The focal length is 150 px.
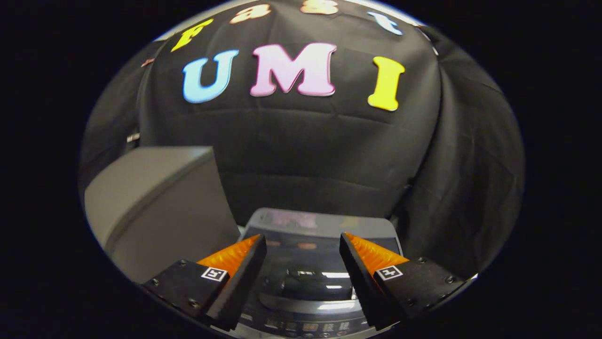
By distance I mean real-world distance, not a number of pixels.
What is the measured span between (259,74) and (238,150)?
0.452m

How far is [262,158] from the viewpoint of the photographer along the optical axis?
733 millimetres

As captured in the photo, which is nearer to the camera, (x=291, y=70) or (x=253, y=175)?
(x=291, y=70)

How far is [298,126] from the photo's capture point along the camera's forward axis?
0.656 meters

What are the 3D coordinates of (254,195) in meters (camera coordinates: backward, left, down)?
(-0.842, 0.296, 0.154)

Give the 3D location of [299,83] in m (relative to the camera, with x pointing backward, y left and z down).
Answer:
(-0.557, 0.024, -0.449)

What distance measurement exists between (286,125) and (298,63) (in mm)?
353

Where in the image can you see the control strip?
(305, 326)

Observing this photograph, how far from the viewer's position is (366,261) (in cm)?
8.9

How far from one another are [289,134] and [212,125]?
16.31 inches

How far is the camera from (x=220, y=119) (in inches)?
24.67

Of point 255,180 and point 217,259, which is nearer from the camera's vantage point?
point 217,259

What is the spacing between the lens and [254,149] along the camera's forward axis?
2.324 feet

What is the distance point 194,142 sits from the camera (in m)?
0.679

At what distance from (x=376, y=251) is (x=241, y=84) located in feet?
2.610

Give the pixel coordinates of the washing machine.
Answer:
[324, 221]

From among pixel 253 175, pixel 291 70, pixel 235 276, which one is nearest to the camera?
pixel 235 276

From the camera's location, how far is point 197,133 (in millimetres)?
655

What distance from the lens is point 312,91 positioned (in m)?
0.572
